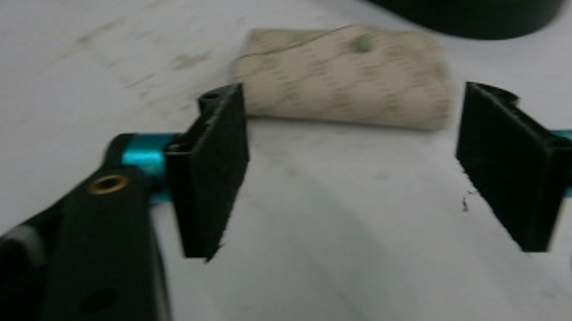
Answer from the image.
What's the span of the beige monogram-patterned pouch near (357, 74) along its longest direction? Somewhere around 3.9in.
Please work out how wide the beige monogram-patterned pouch near (357, 74) is. 1.9in or so.
What's the camera depth reading for the beige monogram-patterned pouch near (357, 74)? Close to 6.8in.
